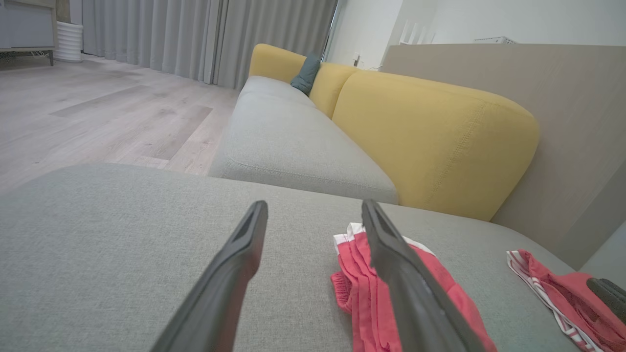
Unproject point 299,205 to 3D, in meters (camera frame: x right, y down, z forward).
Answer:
(-0.024, 0.033, 0.411)

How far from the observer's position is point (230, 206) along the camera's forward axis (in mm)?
353

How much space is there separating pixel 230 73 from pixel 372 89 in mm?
2810

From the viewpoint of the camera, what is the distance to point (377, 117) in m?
1.048

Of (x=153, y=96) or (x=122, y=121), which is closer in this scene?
(x=122, y=121)

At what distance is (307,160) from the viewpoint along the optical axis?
67.9 cm

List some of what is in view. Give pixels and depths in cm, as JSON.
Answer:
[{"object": "folded garment", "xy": [351, 264], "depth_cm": 24.5}]

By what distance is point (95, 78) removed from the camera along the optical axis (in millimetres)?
1993

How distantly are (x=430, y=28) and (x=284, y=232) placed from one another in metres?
2.018

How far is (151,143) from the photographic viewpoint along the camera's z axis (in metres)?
1.263

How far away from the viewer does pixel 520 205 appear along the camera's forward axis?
2.393ft

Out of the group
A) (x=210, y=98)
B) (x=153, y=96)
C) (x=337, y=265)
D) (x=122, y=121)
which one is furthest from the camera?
(x=210, y=98)

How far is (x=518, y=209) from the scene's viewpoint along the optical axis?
733mm

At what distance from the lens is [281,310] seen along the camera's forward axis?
0.227 metres

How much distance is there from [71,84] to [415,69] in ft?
8.068

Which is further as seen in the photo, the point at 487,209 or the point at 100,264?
the point at 487,209

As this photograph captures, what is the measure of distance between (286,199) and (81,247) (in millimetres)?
270

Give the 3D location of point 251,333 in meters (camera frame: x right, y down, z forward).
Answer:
(-0.053, 0.126, 0.202)
